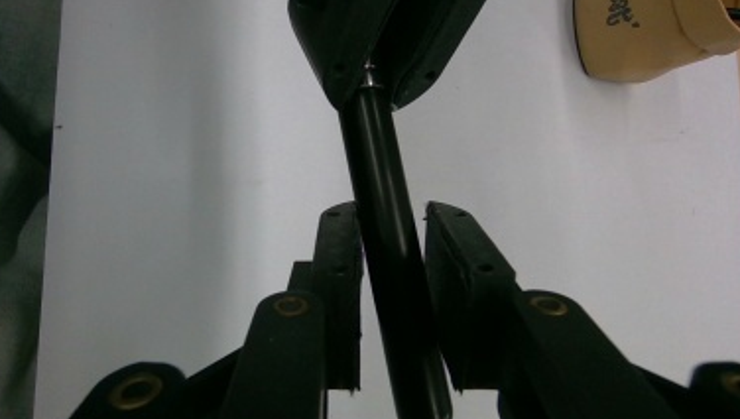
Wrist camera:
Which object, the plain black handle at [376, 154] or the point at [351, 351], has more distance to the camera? The plain black handle at [376, 154]
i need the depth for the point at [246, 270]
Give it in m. About 0.172 meters
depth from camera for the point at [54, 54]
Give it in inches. About 6.0 inches
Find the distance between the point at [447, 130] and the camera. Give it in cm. About 22.9 centimeters
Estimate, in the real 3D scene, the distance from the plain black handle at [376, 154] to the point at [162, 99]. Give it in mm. About 114 millimeters
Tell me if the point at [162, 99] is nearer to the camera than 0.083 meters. No
